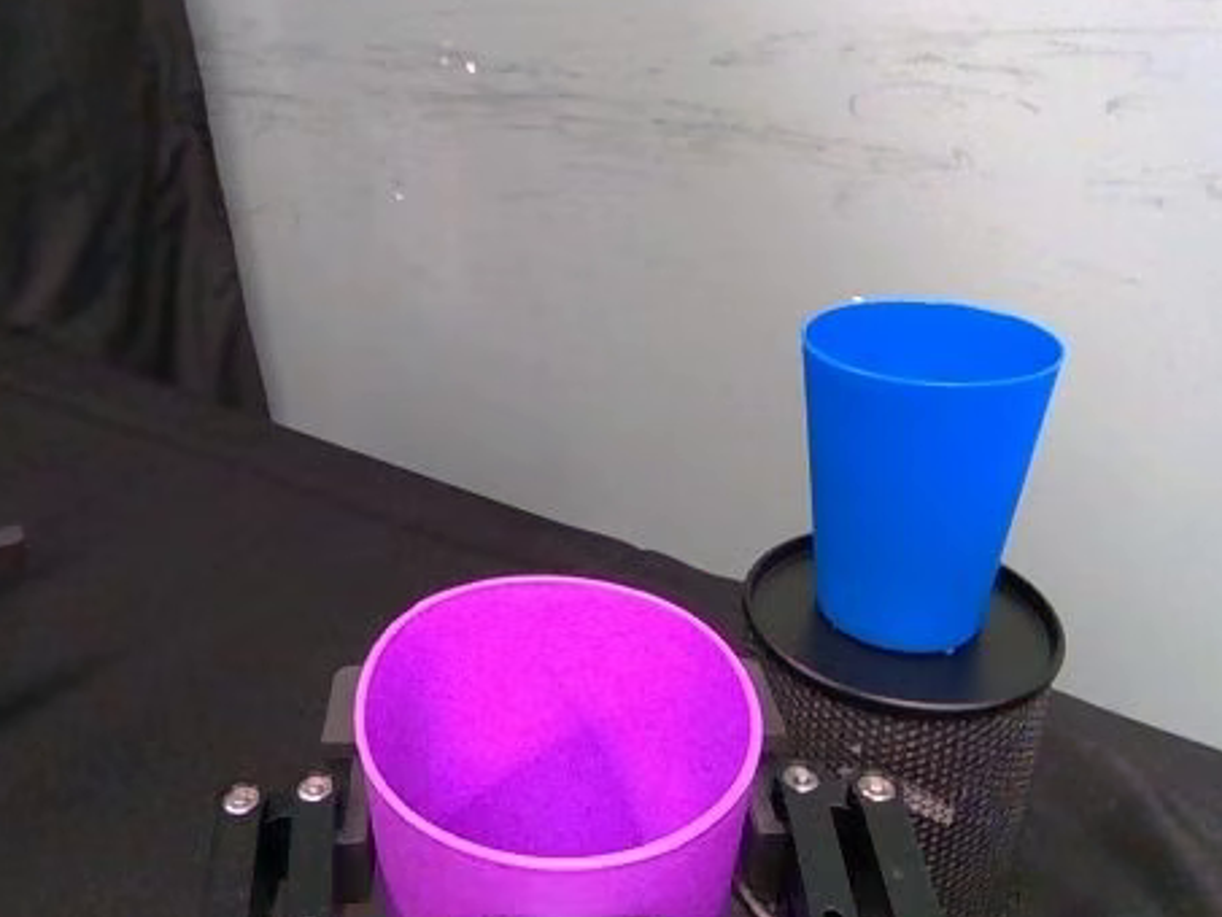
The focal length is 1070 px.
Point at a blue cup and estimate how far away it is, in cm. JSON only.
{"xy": [932, 395], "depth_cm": 25.0}
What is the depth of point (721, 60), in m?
0.722
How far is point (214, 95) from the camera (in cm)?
104.4
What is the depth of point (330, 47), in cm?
93.5
